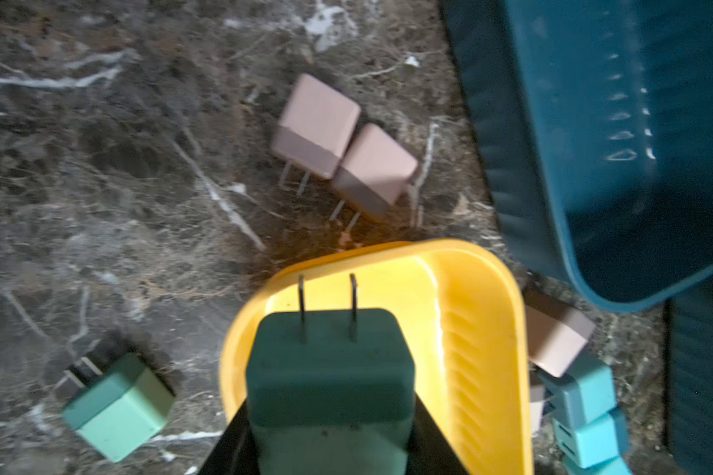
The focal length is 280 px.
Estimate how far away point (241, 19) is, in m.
0.174
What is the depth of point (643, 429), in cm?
27.4
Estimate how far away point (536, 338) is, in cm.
20.8
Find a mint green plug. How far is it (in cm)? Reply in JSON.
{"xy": [117, 413], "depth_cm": 16.7}
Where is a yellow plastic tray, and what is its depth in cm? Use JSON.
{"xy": [449, 291], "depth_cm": 20.6}
